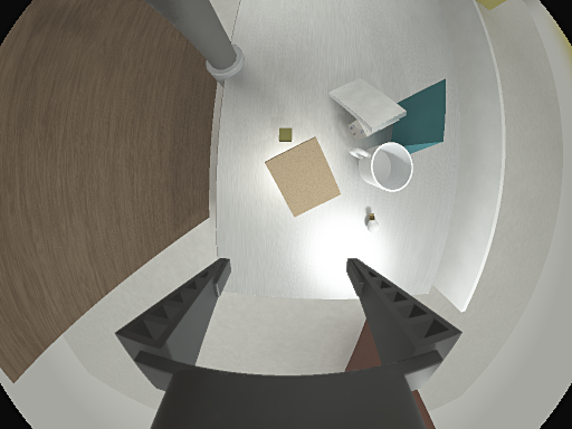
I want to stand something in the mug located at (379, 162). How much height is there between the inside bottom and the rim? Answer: Roughly 8.2 cm
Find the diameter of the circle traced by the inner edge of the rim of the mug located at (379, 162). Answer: Roughly 8.7 cm
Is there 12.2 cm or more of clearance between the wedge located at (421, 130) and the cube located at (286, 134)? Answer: Yes
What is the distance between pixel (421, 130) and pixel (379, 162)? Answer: Roughly 13.9 cm
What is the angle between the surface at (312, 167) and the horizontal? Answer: Roughly 10°
